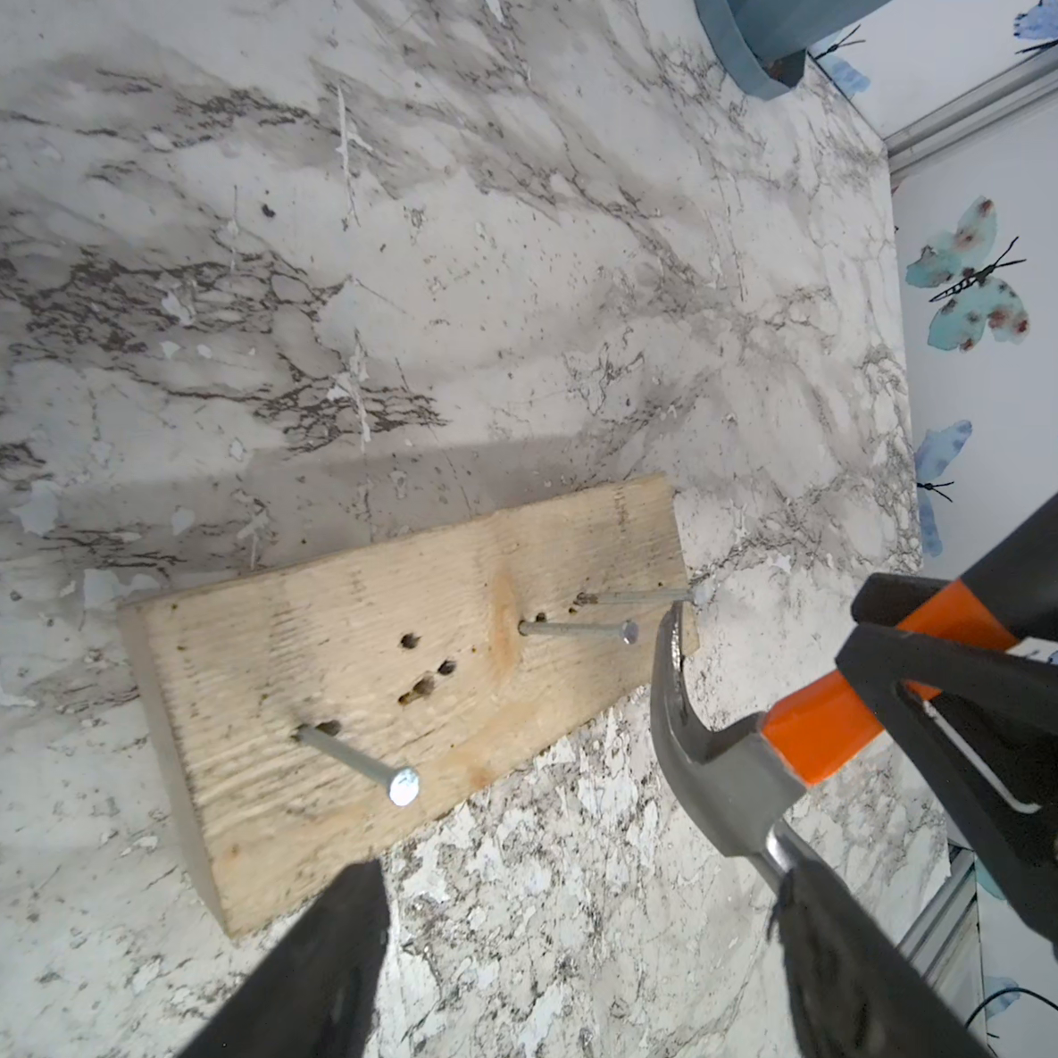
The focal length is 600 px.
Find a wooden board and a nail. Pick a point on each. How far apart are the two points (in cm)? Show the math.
Wooden board: at (270, 653), depth ≈ 15.1 cm
Nail: at (620, 630), depth ≈ 19.4 cm
Offset in the image plane ≈ 9.2 cm
Depth offset = 19.4 - 15.1 = 4.3 cm
Total distance = √(offset in the image plane² + depth offset²) = √(9.2² + 4.3²) = 10.2 cm
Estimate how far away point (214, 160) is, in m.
0.19
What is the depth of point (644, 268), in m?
0.34
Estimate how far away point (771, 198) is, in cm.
44.3
